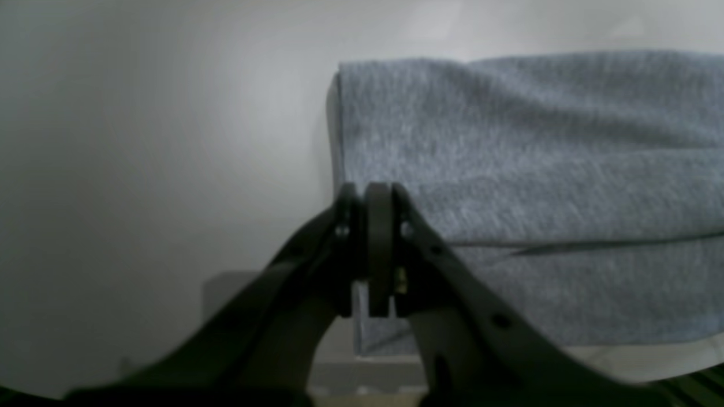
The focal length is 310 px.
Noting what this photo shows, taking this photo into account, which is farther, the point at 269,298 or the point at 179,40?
the point at 179,40

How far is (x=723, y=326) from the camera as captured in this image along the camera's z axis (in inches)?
6.55

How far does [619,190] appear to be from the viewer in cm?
16.5

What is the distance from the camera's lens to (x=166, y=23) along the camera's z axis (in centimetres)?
18.7

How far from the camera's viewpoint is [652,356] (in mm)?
172

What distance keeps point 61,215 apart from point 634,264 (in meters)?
0.343

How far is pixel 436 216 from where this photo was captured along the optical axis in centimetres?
17.1

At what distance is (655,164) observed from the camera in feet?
0.541

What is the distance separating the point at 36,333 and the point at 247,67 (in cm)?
22.1

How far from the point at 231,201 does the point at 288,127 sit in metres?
0.056

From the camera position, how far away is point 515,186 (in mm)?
172

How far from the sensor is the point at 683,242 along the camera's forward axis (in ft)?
0.550

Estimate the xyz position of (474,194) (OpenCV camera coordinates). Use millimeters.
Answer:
(63, -5, 173)

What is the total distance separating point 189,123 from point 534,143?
0.662 feet

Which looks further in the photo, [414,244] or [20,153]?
[20,153]

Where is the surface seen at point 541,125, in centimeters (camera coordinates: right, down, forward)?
(10.1, -4.4, 17.4)

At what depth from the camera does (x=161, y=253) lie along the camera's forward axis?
19.6 cm

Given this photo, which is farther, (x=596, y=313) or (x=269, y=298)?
(x=596, y=313)

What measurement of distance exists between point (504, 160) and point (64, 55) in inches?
10.73

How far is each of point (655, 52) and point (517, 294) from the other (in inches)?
6.05

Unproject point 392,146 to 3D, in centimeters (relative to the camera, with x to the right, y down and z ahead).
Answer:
(1.7, -3.2, 17.7)
